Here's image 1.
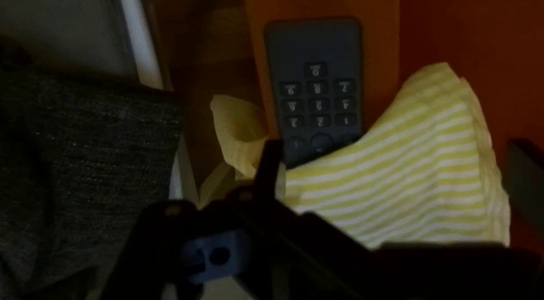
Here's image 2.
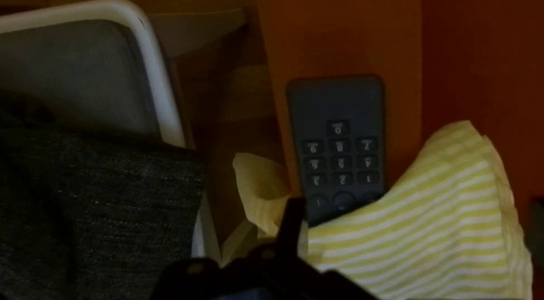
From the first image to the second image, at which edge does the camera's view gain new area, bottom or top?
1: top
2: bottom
1
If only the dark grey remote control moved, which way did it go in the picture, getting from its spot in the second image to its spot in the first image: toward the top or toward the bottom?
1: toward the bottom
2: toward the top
2
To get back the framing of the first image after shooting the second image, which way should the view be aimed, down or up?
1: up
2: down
2
